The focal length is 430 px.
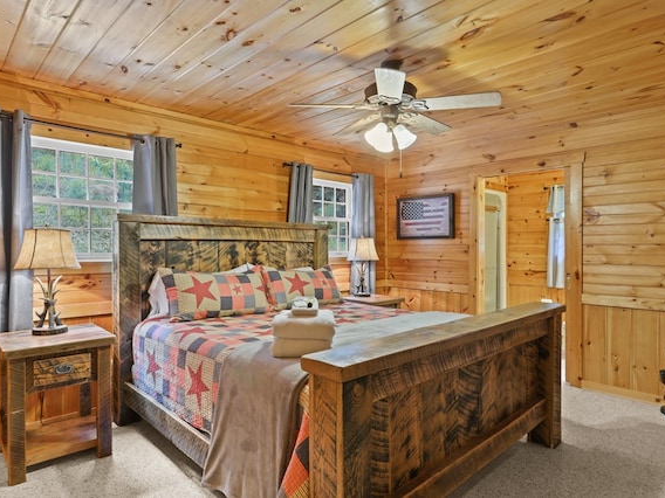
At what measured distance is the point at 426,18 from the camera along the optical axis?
217 cm

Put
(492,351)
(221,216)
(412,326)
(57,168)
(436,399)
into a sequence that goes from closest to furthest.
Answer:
(436,399)
(492,351)
(412,326)
(57,168)
(221,216)

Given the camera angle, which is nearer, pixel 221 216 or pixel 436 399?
pixel 436 399

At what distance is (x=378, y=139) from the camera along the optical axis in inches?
111

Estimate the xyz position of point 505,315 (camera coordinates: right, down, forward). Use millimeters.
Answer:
(936, 359, 2375)

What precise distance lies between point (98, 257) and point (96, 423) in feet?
4.03

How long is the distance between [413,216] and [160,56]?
339cm

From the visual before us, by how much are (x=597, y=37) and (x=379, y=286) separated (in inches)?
140

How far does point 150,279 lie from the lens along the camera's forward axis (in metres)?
3.17

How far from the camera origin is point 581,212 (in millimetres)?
3923

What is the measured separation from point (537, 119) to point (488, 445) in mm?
2981

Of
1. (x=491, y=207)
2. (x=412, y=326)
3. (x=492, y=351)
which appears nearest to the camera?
(x=492, y=351)

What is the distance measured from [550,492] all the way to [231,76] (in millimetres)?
3056

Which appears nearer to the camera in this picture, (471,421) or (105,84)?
(471,421)

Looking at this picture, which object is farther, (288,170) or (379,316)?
(288,170)

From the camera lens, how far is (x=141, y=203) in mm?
3329

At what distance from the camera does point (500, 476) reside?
7.68ft

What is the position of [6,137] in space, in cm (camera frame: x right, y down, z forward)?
(-211, -72, 276)

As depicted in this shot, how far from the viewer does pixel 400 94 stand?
95.9 inches

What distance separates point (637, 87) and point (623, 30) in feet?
3.46

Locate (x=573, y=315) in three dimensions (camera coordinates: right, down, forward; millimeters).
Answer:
(2178, 600, 3979)

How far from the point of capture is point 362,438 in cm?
138

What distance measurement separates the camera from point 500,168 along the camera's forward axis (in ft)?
14.7
